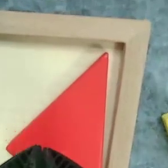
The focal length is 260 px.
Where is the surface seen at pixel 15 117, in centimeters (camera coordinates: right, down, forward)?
(-3.5, 1.7, 13.1)

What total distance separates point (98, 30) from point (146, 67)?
0.100 ft

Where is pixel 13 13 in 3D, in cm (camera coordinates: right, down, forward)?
(-3.2, -3.2, 11.8)

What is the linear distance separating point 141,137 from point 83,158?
32mm

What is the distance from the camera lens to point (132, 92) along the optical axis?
12.3cm

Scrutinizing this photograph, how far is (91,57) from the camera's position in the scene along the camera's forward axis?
0.12 metres

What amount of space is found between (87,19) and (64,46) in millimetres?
15

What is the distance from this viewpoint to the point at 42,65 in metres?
0.12

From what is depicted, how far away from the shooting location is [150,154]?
0.14 m

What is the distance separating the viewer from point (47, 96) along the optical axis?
12.8 centimetres

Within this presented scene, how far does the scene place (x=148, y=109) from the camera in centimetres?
13.3

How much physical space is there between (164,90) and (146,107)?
0.01 m

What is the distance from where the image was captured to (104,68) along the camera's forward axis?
0.399 ft

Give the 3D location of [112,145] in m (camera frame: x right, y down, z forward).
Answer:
(0.014, 0.030, 0.127)

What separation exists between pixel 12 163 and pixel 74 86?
45 millimetres

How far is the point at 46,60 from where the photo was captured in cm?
12.4

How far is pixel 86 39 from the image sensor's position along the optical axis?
120 millimetres

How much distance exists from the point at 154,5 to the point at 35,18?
0.179 feet
